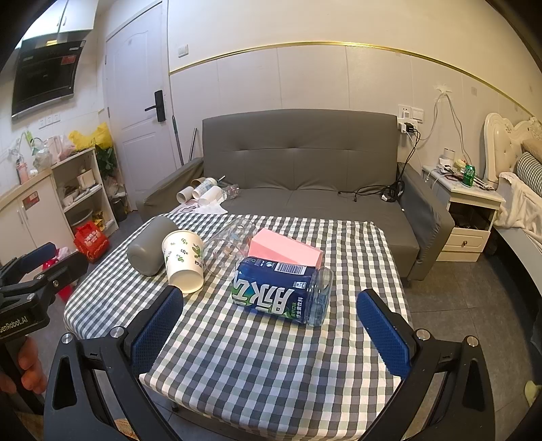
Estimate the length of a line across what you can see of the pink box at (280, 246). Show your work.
Physical size ≈ 10.0 cm
Opposite edges: (251, 240), (322, 256)
Apparent size = sqrt((322 - 251)^2 + (256 - 240)^2) = 73 px
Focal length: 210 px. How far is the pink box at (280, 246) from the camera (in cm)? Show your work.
Distance = focal length * physical size / apparent size = 210 * 10.0 / 73 = 28.8 cm
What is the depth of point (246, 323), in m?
0.24
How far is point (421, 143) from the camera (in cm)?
93.5
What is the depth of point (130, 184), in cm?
170.2
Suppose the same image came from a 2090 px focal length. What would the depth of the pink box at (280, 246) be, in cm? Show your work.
Distance = focal length * physical size / apparent size = 2090 * 10.0 / 73 = 286.3 cm
